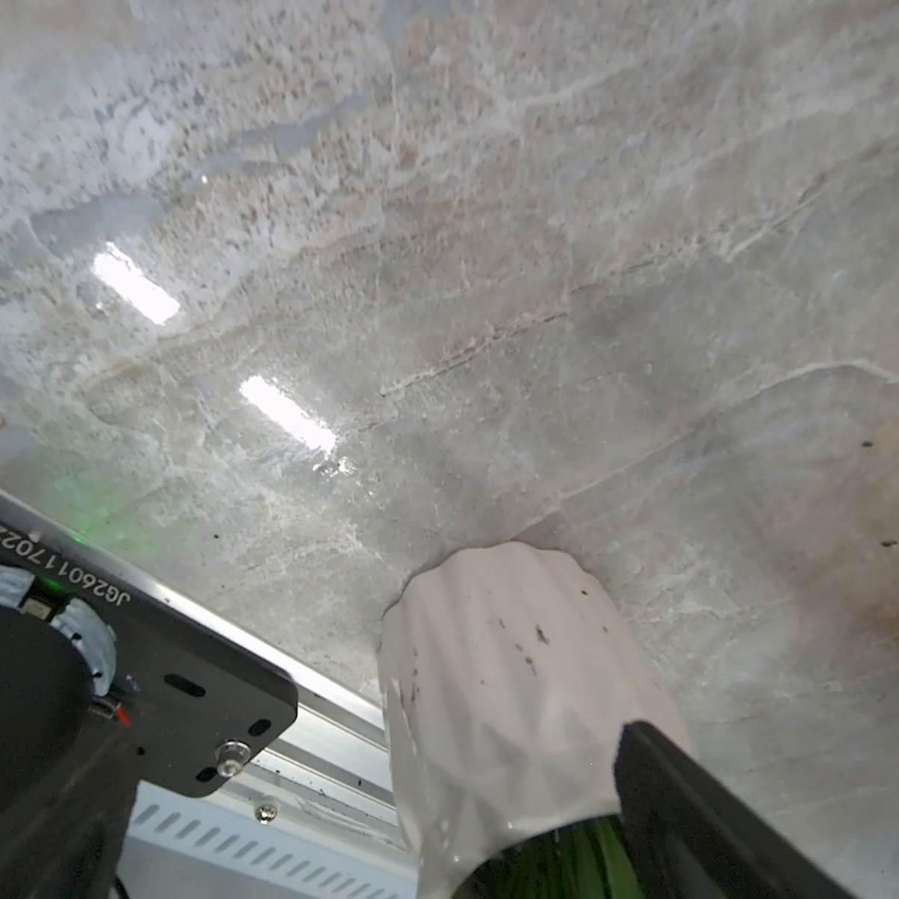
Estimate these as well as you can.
Q: Tell me the gap between the fingertips and the white pot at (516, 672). [millimeters]
A: ~59 mm
